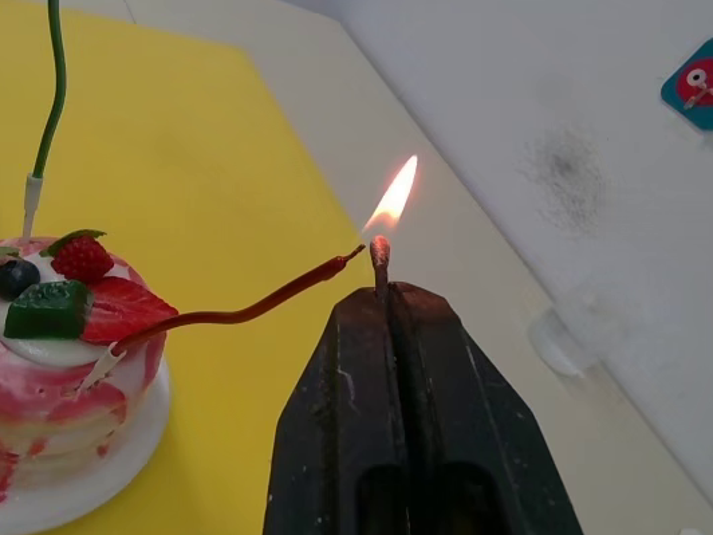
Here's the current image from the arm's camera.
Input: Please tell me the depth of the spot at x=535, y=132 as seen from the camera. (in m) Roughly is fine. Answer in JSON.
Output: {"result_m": 0.63}
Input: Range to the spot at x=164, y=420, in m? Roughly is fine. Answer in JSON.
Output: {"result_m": 0.24}
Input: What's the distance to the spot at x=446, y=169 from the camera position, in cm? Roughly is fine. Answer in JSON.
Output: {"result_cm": 70}
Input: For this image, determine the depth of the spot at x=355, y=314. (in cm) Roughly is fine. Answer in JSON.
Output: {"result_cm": 8}
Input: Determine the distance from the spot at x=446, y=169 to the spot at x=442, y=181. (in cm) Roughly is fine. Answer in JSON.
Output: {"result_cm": 4}
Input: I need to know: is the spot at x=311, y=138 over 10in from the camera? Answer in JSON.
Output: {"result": true}
